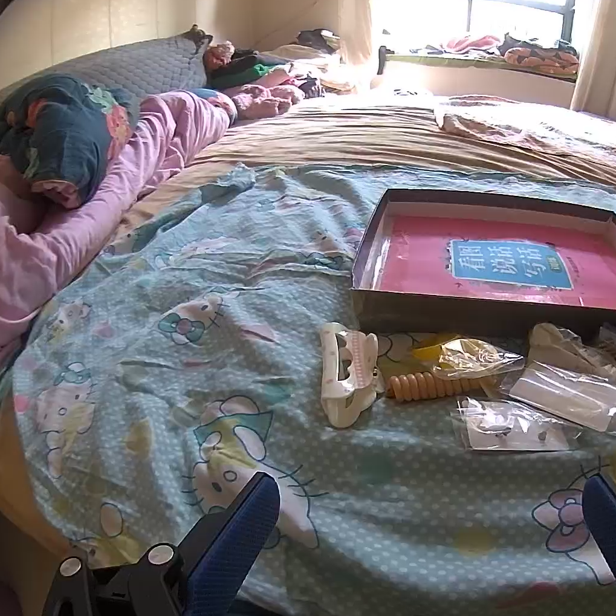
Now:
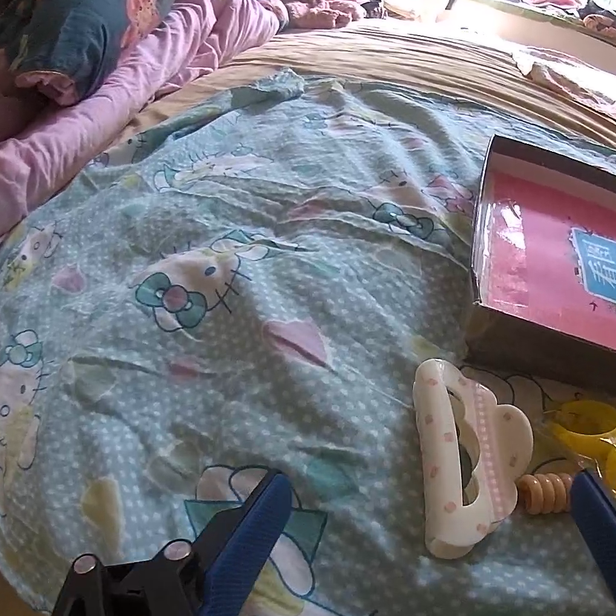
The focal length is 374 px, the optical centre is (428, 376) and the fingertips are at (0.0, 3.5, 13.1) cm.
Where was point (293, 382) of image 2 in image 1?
[254, 351]
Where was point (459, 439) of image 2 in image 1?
[339, 355]
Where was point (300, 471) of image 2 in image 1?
[258, 392]
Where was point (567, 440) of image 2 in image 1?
[418, 355]
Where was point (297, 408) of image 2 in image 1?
[257, 363]
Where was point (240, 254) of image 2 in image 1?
[222, 296]
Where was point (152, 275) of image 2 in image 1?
[167, 315]
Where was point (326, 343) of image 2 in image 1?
[274, 332]
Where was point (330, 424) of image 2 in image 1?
[275, 366]
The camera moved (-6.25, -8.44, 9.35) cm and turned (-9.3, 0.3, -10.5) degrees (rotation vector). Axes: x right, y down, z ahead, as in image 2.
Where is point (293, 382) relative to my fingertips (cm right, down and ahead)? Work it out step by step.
Match in image 1: (254, 351)
Lens distortion: too large to triangulate
Depth ~ 15.2 cm
Right of the camera ~ -5.7 cm
Down from the camera ~ 0.3 cm
Offset = (right, down, depth) - fingertips = (-5.7, 0.3, 15.2) - (0.0, 3.5, 13.1) = (-5.7, -3.2, 2.1) cm
If I closed now, would that point be between the fingertips? no
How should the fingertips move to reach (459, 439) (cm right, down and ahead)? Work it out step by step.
Match in image 1: (339, 355)
Lens distortion: small
Corrected for the turn = (339, 355) rotated by (9.3, -0.3, 10.5) degrees = (346, 277)
Shift in y = 277 - 439 = -162 px
Pixels from centre = 277 - 376 = -99 px
Depth = (focal length * move down - pixels from centre * move ahead) / shift = (374 * (-8.44) - (-99) * 9.35) / (-162) = (-3156.56 - (-925.65)) / (-162) = -2230.91 / (-162) = 13.8 cm
Right of the camera = (x - centre x) * depth / focal length = (459 - 428) * 13.8 / 374 = 1.1 cm
Down from the camera = (y - centre y) * depth / focal length = (439 - 376) * 13.8 / 374 = 2.3 cm
Offset = (right, down, depth) - fingertips = (1.1, 2.3, 13.8) - (0.0, 3.5, 13.1) = (1.1, -1.2, 0.7) cm
If I closed now, would that point be between the fingertips? maybe
